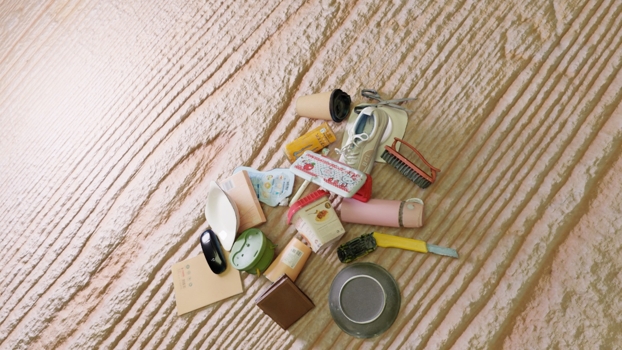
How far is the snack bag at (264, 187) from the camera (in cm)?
125.6
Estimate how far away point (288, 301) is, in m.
1.07
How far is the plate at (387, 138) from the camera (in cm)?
119.6
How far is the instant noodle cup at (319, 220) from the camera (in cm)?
111.8
